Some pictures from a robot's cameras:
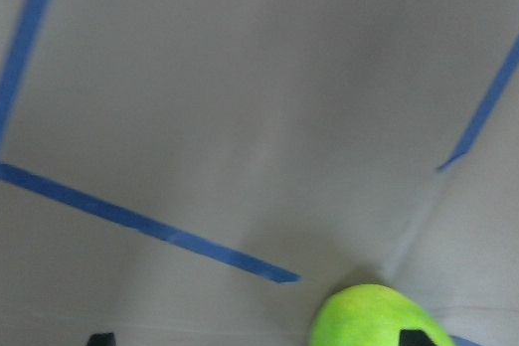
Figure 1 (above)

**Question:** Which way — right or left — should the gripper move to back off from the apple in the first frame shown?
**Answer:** left

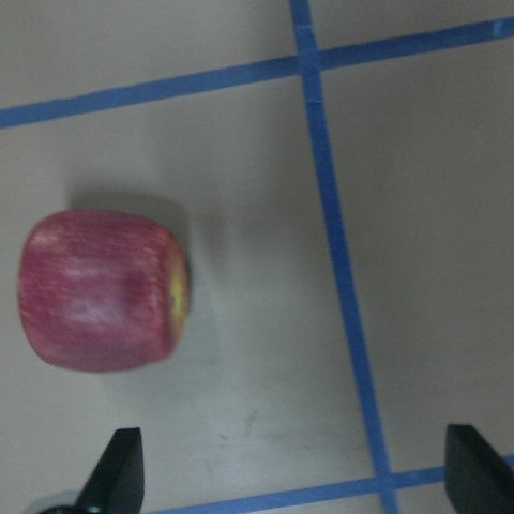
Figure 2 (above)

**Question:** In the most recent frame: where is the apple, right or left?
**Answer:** left

